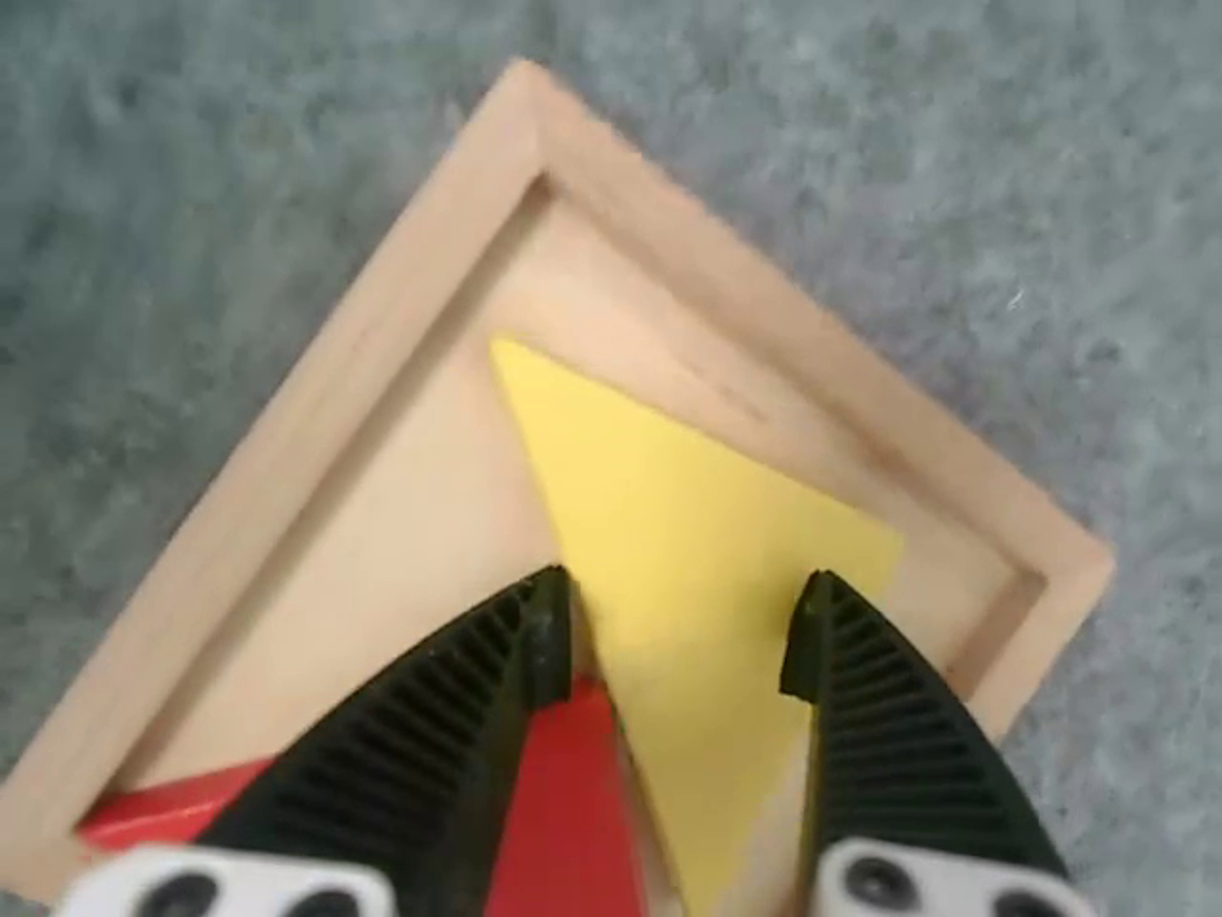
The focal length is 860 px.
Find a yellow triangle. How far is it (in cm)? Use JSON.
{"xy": [669, 497], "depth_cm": 12.8}
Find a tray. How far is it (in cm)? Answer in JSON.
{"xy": [365, 365], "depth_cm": 11.8}
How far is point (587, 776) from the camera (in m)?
0.133
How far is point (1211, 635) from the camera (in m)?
0.173
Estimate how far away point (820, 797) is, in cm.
8.5
